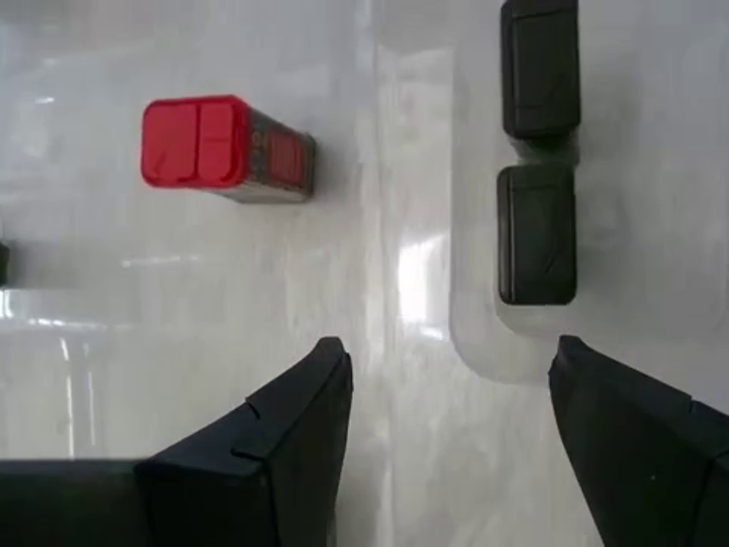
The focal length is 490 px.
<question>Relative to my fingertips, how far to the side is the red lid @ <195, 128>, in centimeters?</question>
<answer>left by 10.8cm</answer>
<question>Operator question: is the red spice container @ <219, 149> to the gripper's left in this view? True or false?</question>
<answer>true</answer>
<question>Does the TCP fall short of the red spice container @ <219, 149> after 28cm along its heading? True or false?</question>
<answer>false</answer>
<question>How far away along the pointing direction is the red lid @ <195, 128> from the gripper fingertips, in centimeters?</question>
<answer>14.0cm</answer>
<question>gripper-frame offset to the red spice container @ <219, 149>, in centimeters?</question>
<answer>left by 9.6cm, up by 3.4cm, forward by 13.5cm</answer>
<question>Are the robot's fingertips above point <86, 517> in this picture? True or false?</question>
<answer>true</answer>
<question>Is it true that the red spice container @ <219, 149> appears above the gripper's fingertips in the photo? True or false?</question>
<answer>true</answer>
